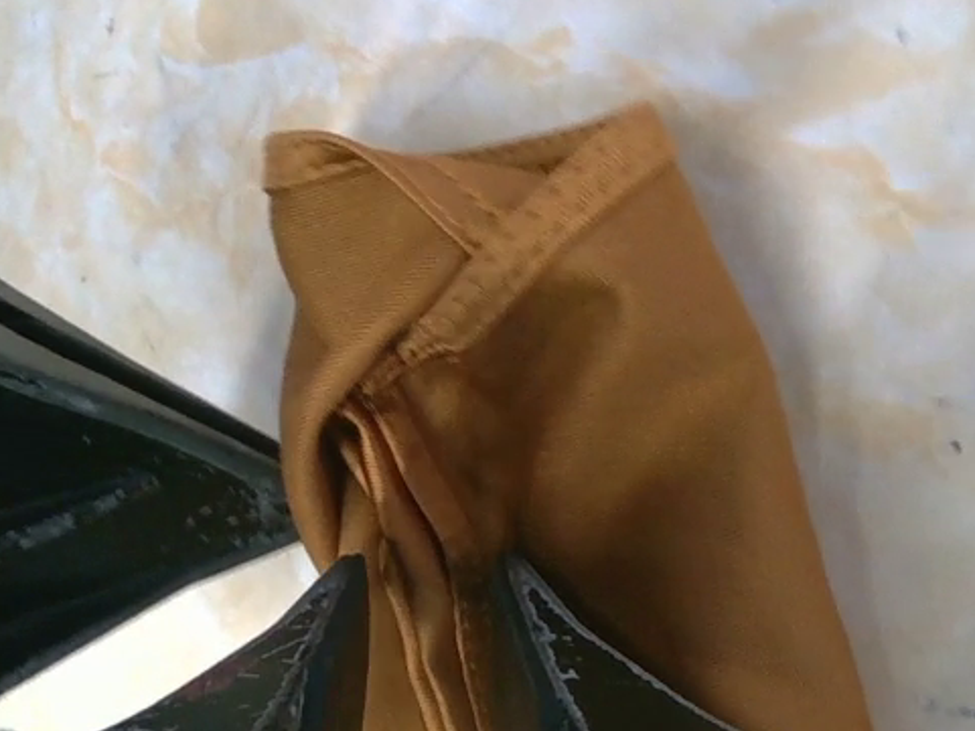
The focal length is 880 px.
Q1. does the gripper's pointing line pass within 5 cm of the cloth seen at (532, 408)
Write 1 for yes and 0 for no.
A1. 1

